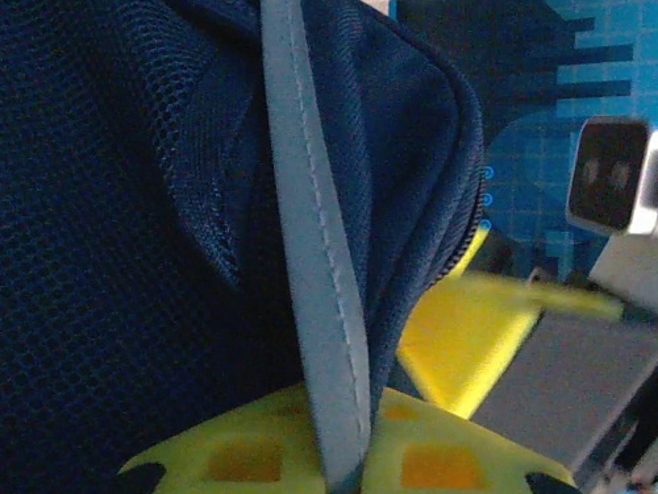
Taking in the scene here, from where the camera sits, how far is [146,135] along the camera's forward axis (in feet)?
0.311

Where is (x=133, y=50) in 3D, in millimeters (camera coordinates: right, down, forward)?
(-37, -38, 96)

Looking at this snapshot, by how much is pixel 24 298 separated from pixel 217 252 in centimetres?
3.5

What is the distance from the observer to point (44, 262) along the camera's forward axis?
0.094 meters

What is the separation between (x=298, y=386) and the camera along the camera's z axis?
0.087 meters

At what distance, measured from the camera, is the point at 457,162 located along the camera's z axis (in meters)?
0.092

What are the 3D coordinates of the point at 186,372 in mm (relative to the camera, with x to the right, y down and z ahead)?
(-26, 23, 94)

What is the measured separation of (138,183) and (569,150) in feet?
2.185

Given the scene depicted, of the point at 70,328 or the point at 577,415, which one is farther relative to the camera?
the point at 577,415

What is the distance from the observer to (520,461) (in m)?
0.065

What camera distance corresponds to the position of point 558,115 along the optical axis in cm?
65.5

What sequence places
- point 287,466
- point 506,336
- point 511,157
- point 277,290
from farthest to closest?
point 511,157, point 506,336, point 277,290, point 287,466

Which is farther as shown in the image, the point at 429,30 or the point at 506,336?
the point at 429,30

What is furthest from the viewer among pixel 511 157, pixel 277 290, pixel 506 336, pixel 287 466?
pixel 511 157

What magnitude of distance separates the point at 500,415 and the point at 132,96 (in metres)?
0.107

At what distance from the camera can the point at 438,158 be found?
0.303ft

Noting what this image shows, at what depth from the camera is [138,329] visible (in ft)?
0.309

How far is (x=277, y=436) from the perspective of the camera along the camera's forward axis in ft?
0.235

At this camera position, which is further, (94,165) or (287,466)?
(94,165)

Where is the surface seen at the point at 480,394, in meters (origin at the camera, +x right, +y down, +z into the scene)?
(0.036, 0.035, 0.122)

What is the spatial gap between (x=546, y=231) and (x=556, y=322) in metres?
0.603

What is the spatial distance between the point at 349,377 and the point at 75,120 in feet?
0.253
